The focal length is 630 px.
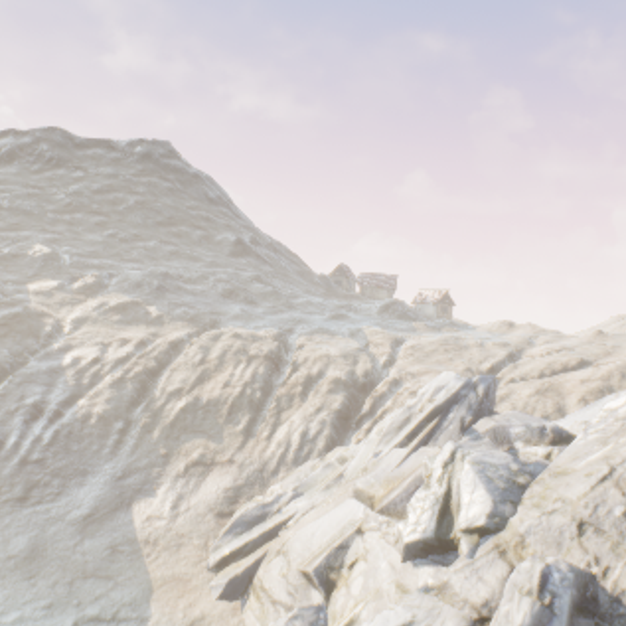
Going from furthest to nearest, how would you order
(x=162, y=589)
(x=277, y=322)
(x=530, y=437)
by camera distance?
(x=277, y=322), (x=162, y=589), (x=530, y=437)

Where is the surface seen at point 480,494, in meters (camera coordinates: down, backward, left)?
(6.74, -26.31, -6.29)

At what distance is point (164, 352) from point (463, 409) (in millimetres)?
29906

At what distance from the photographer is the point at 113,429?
145 ft

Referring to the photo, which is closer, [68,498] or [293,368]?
[68,498]

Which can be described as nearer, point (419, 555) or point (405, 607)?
point (405, 607)

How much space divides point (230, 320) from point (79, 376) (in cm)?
2114

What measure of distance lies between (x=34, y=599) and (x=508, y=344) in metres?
46.1

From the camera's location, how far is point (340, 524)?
31408mm

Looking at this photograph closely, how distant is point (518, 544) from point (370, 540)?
7223mm

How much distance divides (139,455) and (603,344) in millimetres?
40694

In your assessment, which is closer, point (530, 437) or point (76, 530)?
point (530, 437)

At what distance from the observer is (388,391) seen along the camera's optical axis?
5003cm

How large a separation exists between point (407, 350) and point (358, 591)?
35272 mm

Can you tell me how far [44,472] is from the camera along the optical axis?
3942 cm

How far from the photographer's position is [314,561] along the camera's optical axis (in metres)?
30.0

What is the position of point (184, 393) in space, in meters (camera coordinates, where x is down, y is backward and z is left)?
(5.94, -49.15, 9.99)

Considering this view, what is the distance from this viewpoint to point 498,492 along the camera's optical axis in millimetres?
26310

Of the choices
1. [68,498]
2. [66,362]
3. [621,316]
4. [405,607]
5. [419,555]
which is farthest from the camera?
[621,316]

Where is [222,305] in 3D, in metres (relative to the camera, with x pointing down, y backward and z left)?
(-1.20, -73.95, 10.85)

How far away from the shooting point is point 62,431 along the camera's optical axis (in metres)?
42.7

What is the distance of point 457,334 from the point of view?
72481 mm

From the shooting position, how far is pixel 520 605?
20347mm
